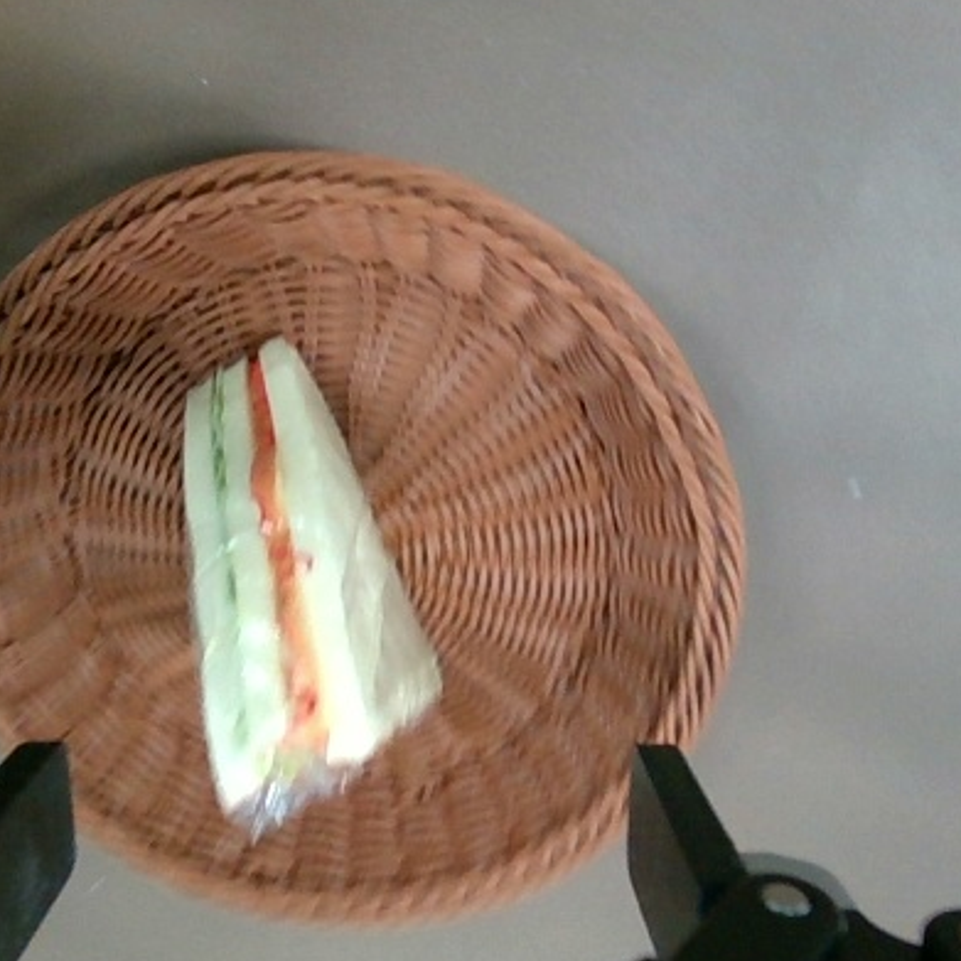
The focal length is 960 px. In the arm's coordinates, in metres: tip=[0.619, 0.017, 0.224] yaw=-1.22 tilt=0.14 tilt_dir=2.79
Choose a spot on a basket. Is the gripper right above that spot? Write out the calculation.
Basket: pixel (586, 465)
Spot straight below the gripper: (441, 447)
Gap right in the image: about 0.054 m
Gap up in the image: about -0.007 m
Image right, in the arm's axes = (cos(yaw), sin(yaw)) = (cos(-1.22), sin(-1.22)) = (0.344, -0.939)
Image up, in the arm's axes = (-sin(yaw), cos(yaw)) = (0.939, 0.344)
Move = gap right * image right + gap up * image up = 0.054 * (0.344, -0.939) + (-0.007) * (0.939, 0.344) = (0.012, -0.053) m
Target = tip + move = (0.619, 0.017) + (0.012, -0.053) = (0.631, -0.036) m
Length of the move = sqrt(0.012^2 + (-0.053)^2) = 0.054 m
Lined up (within 0.02 m)? 0.054 >= 0.02, so no
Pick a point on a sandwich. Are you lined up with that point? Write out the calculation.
Sandwich: pixel (293, 588)
Spot straight below the gripper: (441, 447)
Gap right in the image: about -0.040 m
Gap up in the image: about -0.025 m
Image right, in the arm's axes = (cos(yaw), sin(yaw)) = (cos(-1.22), sin(-1.22)) = (0.344, -0.939)
Image up, in the arm's axes = (-sin(yaw), cos(yaw)) = (0.939, 0.344)
Move = gap right * image right + gap up * image up = -0.040 * (0.344, -0.939) + (-0.025) * (0.939, 0.344) = (-0.037, 0.029) m
Target = tip + move = (0.619, 0.017) + (-0.037, 0.029) = (0.582, 0.046) m
Length of the move = sqrt((-0.037)^2 + 0.029^2) = 0.047 m
Lined up (within 0.02 m)? 0.047 >= 0.02, so no
